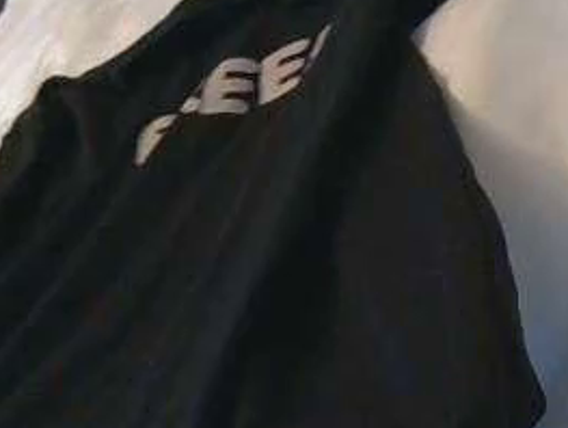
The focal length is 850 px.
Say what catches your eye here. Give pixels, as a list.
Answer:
- cloth (186, 336)

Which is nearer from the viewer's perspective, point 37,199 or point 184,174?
point 184,174

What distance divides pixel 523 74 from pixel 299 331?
16.2 centimetres

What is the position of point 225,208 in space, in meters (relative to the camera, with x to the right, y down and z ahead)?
(-0.030, -0.002, 0.473)

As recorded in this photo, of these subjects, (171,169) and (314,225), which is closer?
(314,225)

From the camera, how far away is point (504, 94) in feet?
1.281

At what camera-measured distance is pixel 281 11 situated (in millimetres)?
618

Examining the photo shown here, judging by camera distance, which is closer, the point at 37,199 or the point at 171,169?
the point at 171,169

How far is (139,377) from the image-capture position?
413 mm

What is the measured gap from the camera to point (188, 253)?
46.8 centimetres

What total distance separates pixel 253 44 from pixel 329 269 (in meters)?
0.291

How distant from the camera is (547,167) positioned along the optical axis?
0.341m

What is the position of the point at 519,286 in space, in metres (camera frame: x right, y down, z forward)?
(0.088, 0.027, 0.307)

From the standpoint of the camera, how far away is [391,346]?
11.71 inches

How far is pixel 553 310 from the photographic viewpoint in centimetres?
29.0

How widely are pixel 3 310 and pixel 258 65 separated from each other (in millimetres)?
223

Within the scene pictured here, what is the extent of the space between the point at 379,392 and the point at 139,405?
0.477 feet

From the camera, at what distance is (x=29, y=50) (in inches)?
42.14
